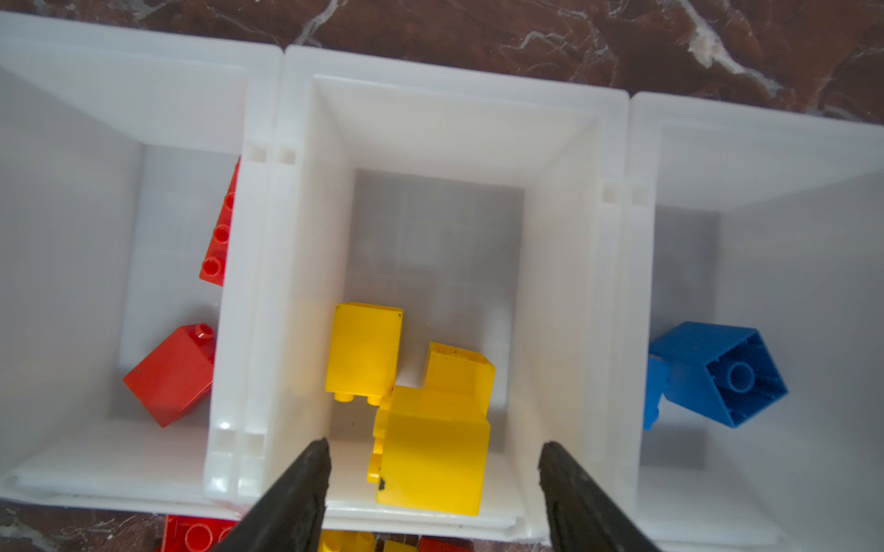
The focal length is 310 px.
After rotating the frame by 180°, which direction from the blue lego at <725, 382>, right or left, would you look to find the small yellow lego at <366, 330>? -> right
On a round trip from its current spot to the blue lego at <725, 382> and back, does the gripper's outbound leg head left in the camera view? -> no
